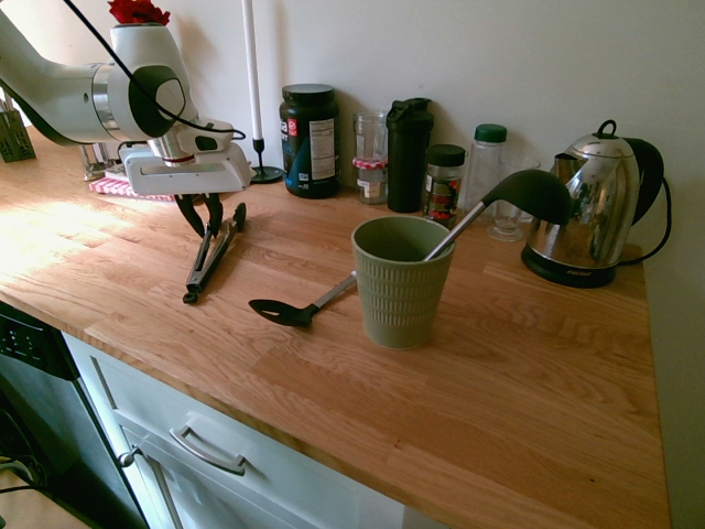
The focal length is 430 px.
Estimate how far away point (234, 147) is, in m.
0.692
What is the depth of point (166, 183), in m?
0.715
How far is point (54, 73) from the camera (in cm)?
53.1
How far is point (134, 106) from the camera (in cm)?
52.1
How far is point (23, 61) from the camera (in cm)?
49.0
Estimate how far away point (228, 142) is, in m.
0.671
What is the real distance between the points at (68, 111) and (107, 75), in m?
0.067
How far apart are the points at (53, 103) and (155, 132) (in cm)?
11.8
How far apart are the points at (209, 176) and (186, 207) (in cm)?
8.6
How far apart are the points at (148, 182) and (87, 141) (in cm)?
15.0
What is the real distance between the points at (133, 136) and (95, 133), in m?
0.048
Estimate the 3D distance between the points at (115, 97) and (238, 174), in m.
0.212
